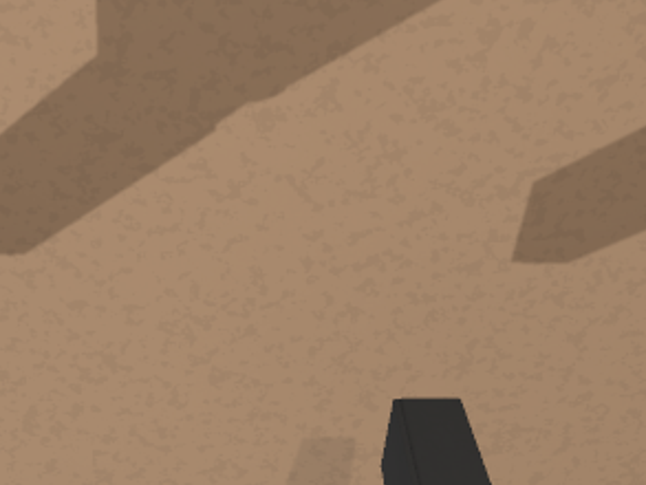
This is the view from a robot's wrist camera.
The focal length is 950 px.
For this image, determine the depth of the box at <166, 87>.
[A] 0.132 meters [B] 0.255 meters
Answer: [A] 0.132 meters
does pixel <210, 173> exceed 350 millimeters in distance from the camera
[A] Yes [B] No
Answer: [B] No
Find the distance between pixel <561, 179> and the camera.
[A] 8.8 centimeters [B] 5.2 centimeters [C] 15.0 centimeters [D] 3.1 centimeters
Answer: [C] 15.0 centimeters
